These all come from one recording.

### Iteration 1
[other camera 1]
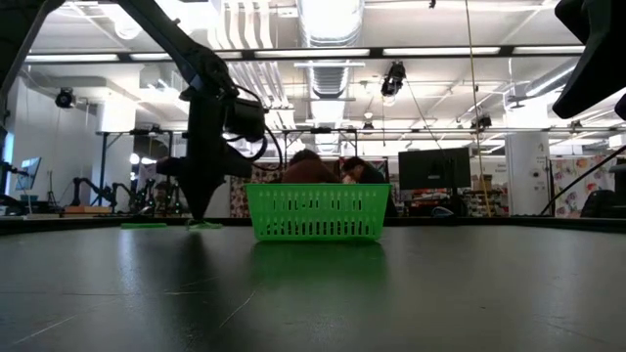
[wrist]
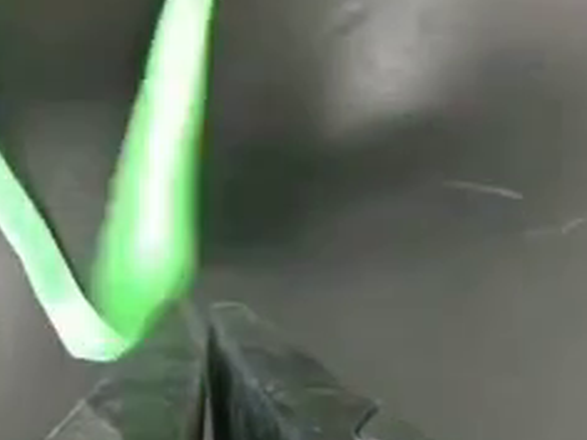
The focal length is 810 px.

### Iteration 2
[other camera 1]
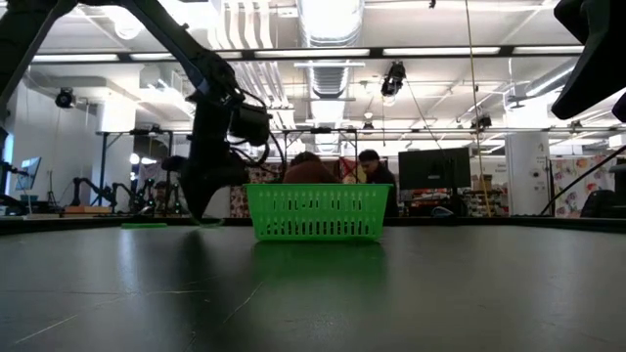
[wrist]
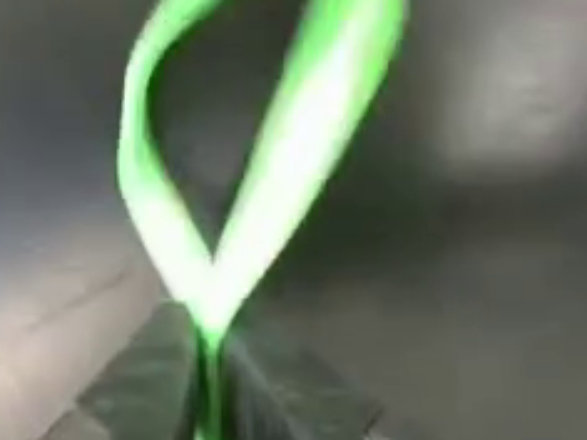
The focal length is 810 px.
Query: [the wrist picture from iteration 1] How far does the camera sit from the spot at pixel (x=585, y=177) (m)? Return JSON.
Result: {"answer_m": 0.119}
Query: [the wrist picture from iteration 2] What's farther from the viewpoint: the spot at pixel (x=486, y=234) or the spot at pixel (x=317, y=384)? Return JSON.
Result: {"answer": "spot at pixel (x=486, y=234)"}
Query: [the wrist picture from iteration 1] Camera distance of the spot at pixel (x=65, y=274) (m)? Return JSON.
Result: {"answer_m": 0.112}
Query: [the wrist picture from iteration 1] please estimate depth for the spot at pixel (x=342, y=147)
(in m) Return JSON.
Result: {"answer_m": 0.113}
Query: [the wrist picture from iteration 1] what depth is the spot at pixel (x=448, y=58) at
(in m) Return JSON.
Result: {"answer_m": 0.110}
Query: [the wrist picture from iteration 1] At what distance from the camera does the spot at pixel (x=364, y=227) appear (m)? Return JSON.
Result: {"answer_m": 0.118}
